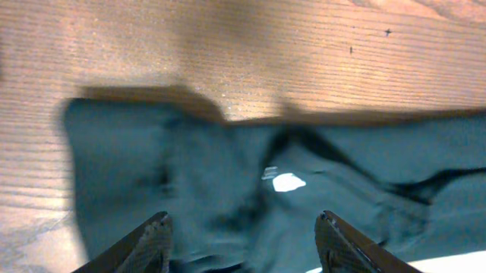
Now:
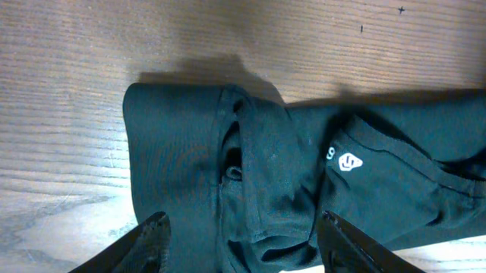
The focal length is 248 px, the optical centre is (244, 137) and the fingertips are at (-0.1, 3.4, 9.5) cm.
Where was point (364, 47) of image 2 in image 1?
[354, 67]
